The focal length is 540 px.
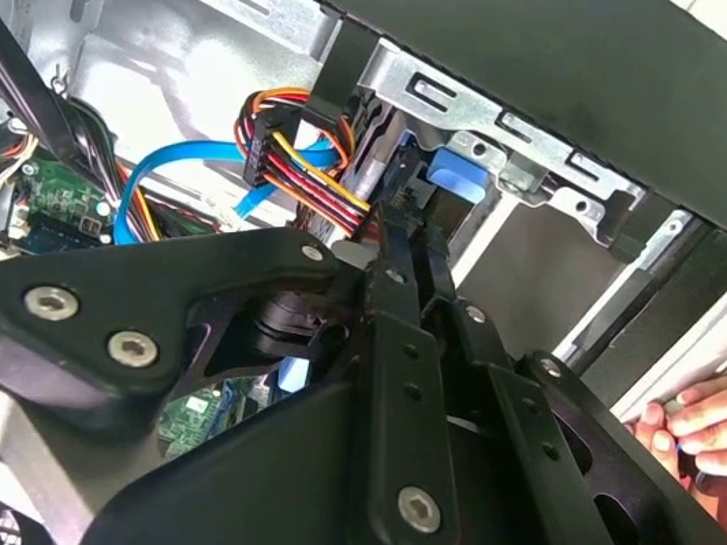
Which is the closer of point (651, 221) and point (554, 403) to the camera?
point (554, 403)

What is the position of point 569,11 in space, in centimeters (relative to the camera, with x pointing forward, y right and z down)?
(11.8, 4.5, -5.8)

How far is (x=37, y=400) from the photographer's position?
0.069 m

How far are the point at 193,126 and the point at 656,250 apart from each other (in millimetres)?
246

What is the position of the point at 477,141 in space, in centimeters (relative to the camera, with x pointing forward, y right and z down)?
(14.8, 3.1, -3.6)

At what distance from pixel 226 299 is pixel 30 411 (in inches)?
1.34

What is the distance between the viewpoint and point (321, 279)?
11.0 centimetres

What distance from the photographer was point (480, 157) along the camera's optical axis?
15.0 centimetres

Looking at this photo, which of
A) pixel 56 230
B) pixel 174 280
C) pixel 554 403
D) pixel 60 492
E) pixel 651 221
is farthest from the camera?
pixel 56 230

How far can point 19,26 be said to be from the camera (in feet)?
0.722

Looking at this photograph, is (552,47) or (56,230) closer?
(552,47)

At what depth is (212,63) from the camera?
28.7 centimetres

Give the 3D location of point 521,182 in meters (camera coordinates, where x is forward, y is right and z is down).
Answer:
(0.156, 0.046, -0.026)

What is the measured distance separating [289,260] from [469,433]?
0.154ft

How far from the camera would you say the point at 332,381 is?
8.9 cm

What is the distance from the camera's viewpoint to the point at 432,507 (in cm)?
6.7

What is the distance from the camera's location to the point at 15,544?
1.117 ft

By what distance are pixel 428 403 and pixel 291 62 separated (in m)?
0.249

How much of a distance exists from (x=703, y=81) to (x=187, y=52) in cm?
24.5

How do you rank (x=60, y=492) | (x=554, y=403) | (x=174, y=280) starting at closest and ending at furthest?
(x=60, y=492) < (x=174, y=280) < (x=554, y=403)

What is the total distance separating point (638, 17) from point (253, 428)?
118 mm

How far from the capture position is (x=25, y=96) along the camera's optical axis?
0.173 meters

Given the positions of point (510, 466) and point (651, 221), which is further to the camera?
point (651, 221)
